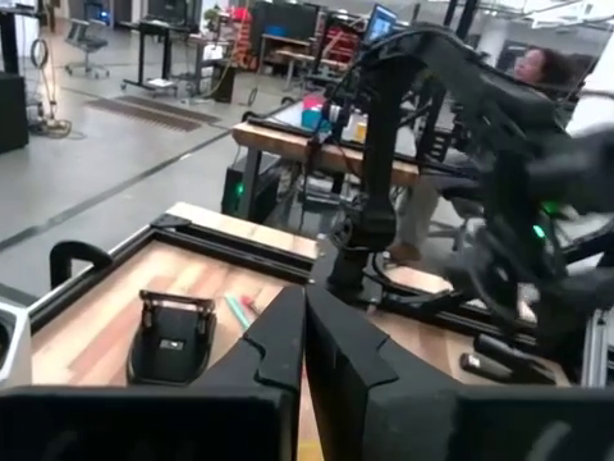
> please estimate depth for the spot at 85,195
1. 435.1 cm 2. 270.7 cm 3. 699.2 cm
2.
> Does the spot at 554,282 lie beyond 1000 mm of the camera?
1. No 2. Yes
1.
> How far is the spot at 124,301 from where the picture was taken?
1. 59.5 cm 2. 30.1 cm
1.
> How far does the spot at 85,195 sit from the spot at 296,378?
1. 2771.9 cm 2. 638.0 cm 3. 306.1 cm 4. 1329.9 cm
3.
